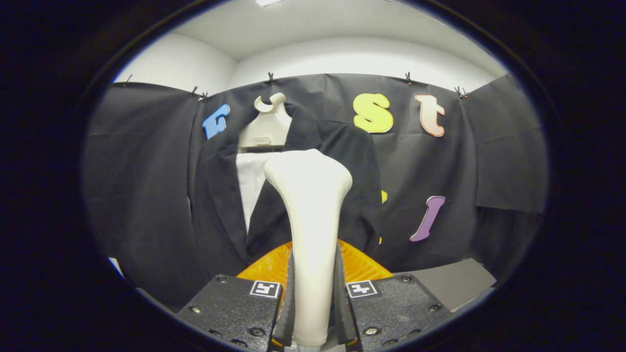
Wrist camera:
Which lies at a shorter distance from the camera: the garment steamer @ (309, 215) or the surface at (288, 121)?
the garment steamer @ (309, 215)
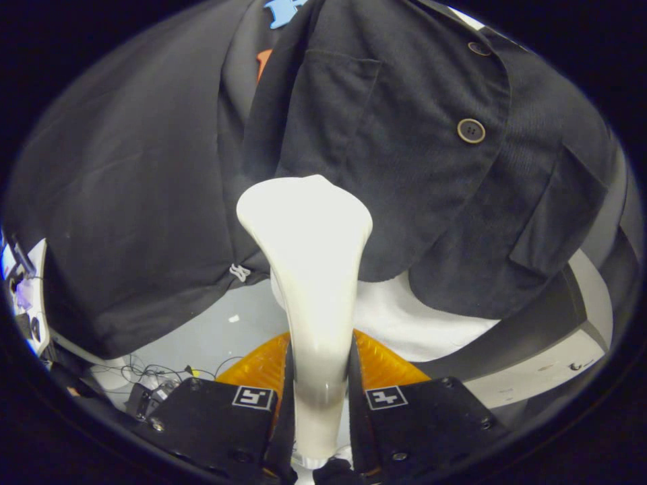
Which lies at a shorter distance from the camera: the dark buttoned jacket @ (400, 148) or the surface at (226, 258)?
the dark buttoned jacket @ (400, 148)
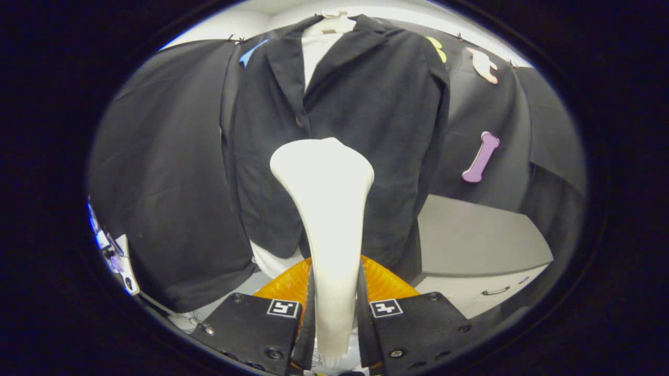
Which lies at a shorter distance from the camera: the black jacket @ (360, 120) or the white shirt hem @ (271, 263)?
the black jacket
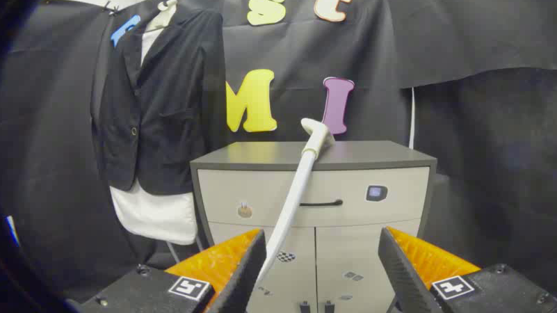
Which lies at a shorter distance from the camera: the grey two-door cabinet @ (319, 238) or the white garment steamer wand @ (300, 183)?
the white garment steamer wand
